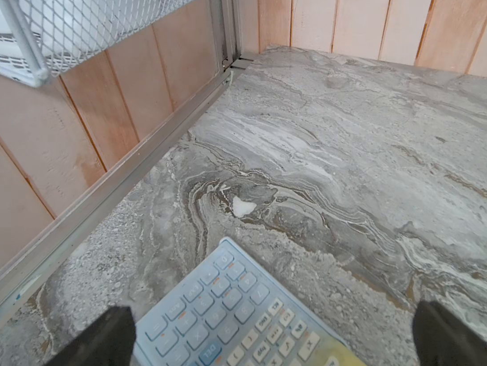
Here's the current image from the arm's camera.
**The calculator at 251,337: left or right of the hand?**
Left.

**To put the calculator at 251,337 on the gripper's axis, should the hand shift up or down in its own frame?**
Down.

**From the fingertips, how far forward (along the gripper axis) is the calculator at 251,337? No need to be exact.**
4 cm.

